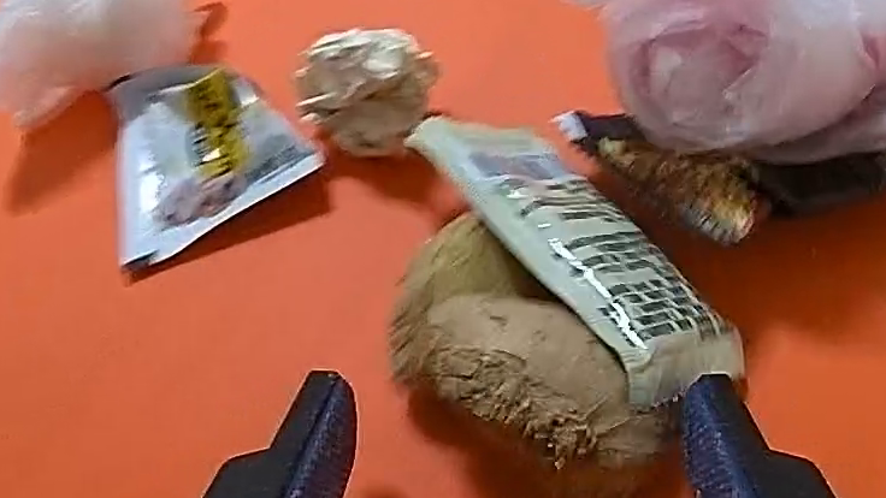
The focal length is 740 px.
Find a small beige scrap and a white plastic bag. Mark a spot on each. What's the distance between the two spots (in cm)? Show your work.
Small beige scrap: at (361, 78), depth ≈ 16.3 cm
White plastic bag: at (68, 24), depth ≈ 18.4 cm
Difference in the image plane ≈ 9.8 cm
Depth difference = 18.4 − 16.3 = 2.1 cm
Distance = √(difference in the image plane² + depth difference²) = √(9.8² + 2.1²) = 10.0 cm
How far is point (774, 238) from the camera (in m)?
0.148
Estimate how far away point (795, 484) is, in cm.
8.4
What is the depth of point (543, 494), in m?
0.123
